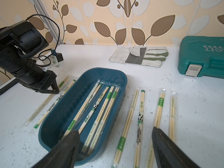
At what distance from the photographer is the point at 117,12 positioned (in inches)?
18.49

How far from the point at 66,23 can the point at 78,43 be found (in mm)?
130

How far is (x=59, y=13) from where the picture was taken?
1.970 feet

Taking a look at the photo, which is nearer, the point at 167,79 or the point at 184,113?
the point at 184,113

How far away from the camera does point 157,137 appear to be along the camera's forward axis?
0.085 metres

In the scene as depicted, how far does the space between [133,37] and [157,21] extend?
13.1 centimetres

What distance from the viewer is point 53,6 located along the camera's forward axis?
585 mm

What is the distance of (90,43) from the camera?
0.655 metres

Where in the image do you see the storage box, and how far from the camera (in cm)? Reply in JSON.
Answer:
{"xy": [119, 76], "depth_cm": 31.3}

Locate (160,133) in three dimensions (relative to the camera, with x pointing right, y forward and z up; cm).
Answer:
(4.5, 8.6, -4.2)

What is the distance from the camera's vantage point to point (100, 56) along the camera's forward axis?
1.691 feet

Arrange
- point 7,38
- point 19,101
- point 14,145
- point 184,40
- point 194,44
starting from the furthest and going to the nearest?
point 19,101, point 184,40, point 194,44, point 14,145, point 7,38

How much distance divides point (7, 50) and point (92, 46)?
1.469 ft

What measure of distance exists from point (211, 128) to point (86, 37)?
700mm

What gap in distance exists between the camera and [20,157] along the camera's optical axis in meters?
0.254

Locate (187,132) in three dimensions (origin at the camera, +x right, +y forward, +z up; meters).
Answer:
(0.174, 0.215, -0.106)

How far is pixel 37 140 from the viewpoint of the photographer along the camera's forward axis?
0.902ft

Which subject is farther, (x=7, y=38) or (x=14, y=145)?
(x=14, y=145)
